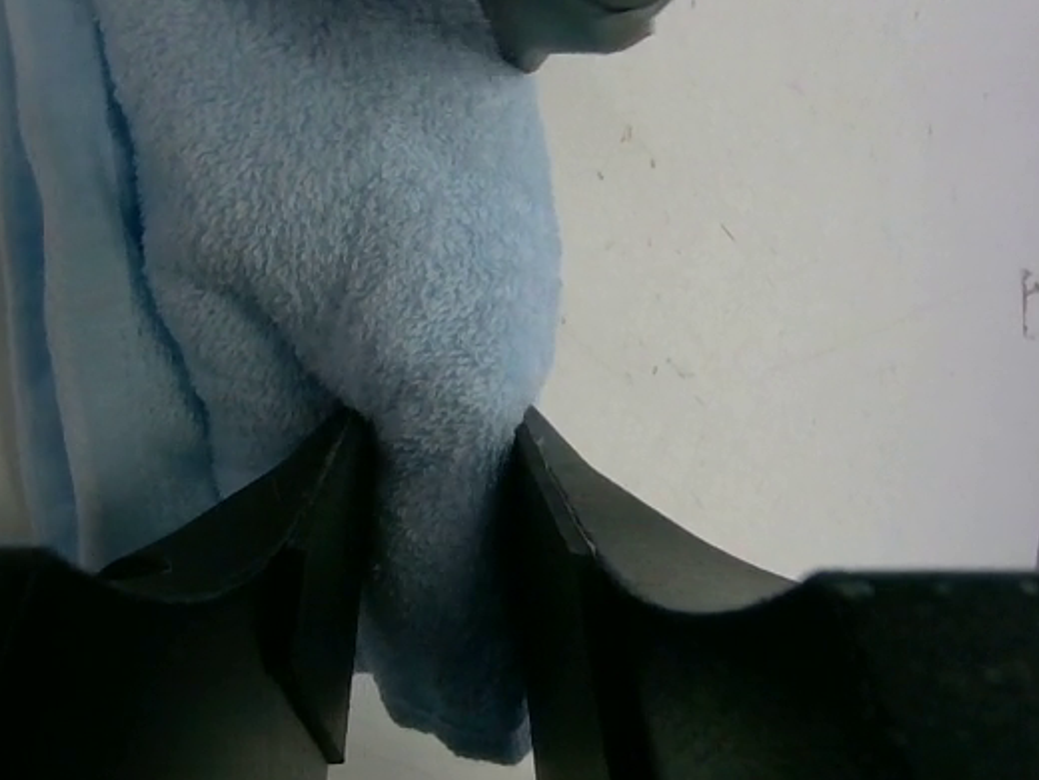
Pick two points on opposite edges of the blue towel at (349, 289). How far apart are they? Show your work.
True size: about 9.6 cm
Edges: (13, 319), (557, 271)
Apparent size = sqrt((557 - 13)^2 + (319 - 271)^2) = 546 px
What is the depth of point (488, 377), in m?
0.12
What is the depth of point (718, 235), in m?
0.28
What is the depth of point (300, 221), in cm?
12.4
